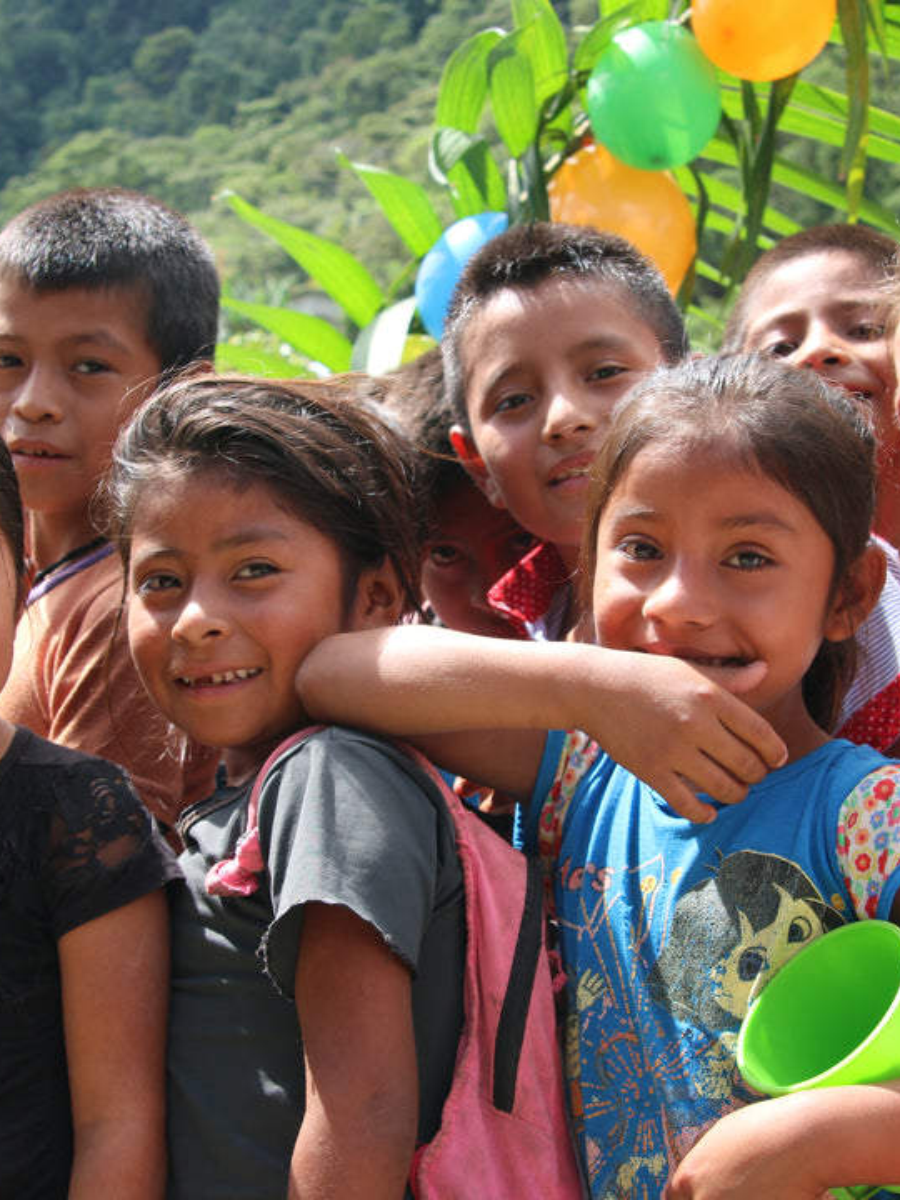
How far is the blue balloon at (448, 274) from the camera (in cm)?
377.9
